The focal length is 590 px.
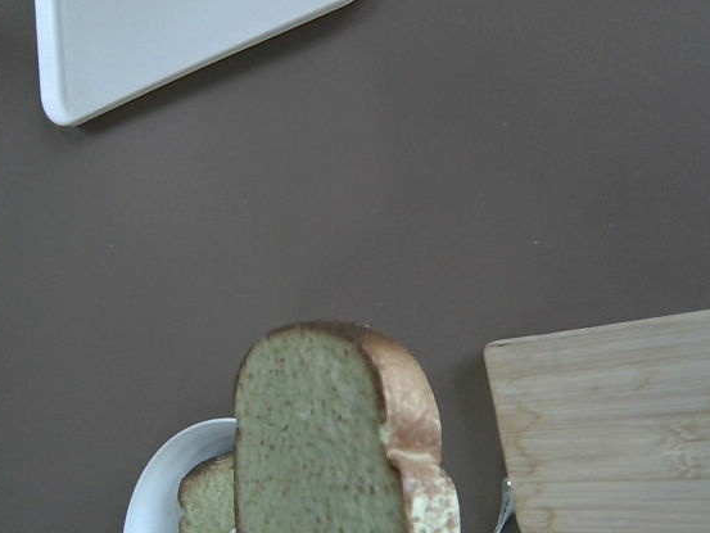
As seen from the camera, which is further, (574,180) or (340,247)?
(340,247)

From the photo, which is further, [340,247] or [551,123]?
[340,247]

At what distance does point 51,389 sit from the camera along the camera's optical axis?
0.46m

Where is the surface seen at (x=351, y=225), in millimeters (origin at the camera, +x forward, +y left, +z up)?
(332, 2, 23)

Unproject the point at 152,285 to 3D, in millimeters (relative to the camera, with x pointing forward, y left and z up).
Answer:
(411, 141, -13)

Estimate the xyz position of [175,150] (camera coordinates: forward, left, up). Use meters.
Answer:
(0.404, 0.122, 0.079)

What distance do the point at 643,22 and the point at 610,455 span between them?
0.610 ft

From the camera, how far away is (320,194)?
34.3cm

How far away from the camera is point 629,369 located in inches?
9.55

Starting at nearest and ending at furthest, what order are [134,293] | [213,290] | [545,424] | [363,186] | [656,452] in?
[656,452], [545,424], [363,186], [213,290], [134,293]

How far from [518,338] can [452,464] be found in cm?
7.5

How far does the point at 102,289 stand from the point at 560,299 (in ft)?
1.07

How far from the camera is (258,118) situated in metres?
0.37

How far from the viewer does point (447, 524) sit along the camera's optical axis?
0.12 m

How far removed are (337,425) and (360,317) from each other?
0.643 feet

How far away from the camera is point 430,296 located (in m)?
0.31

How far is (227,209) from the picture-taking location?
1.243 feet

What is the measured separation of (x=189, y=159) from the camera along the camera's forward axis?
0.40m

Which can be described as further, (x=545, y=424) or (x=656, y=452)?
(x=545, y=424)

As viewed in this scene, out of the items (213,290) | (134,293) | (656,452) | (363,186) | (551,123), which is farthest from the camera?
(134,293)

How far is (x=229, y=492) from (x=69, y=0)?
0.39 meters

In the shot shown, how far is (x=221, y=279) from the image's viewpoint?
379 mm

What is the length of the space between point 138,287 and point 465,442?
0.25 m
